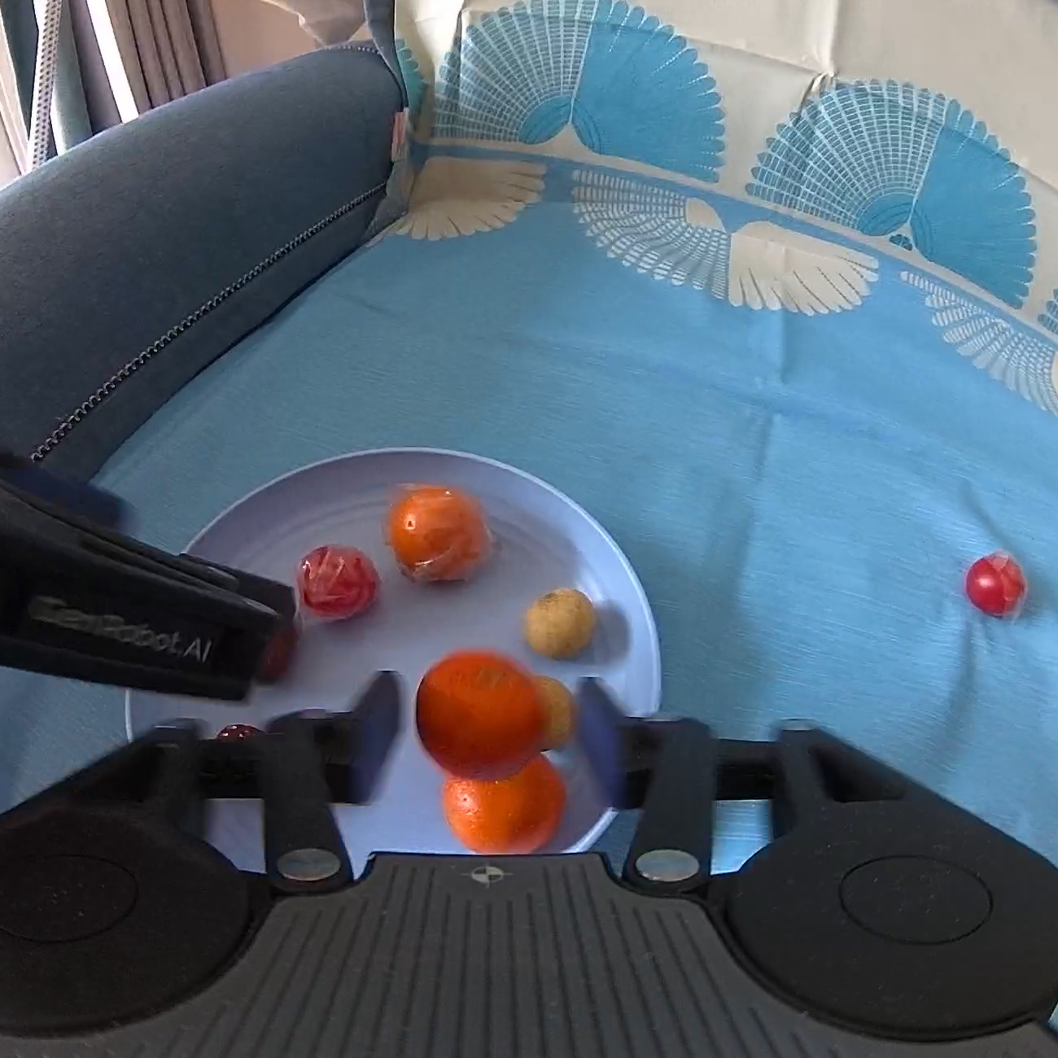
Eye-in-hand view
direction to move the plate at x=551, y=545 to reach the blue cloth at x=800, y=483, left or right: right
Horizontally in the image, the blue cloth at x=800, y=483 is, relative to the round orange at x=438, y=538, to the right.
